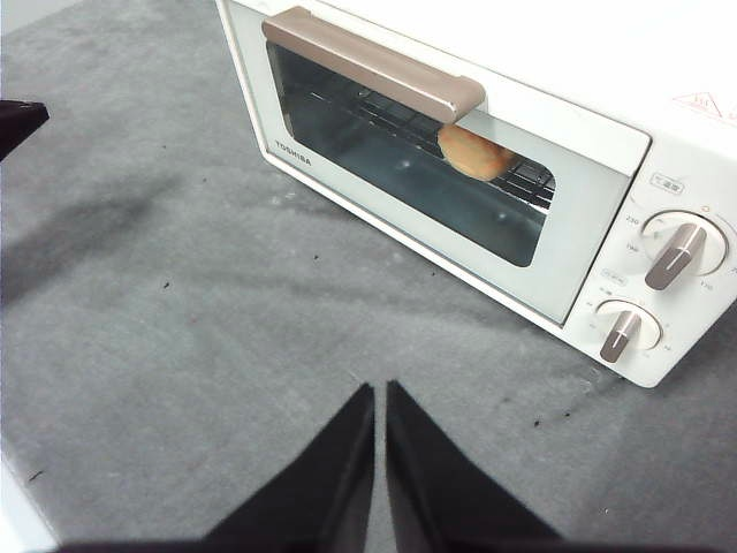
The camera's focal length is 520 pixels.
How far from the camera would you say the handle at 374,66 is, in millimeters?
265 mm
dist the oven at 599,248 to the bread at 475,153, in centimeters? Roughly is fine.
10 cm
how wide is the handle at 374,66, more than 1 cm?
yes
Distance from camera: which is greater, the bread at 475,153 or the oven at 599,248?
the bread
